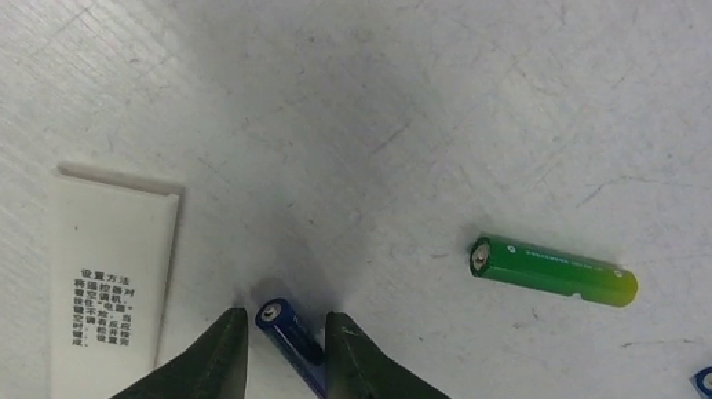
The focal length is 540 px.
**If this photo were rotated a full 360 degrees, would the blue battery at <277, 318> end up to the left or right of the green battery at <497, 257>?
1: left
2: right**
1: left

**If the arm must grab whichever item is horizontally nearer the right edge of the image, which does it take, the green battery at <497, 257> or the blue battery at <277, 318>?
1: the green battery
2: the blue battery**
1: the green battery

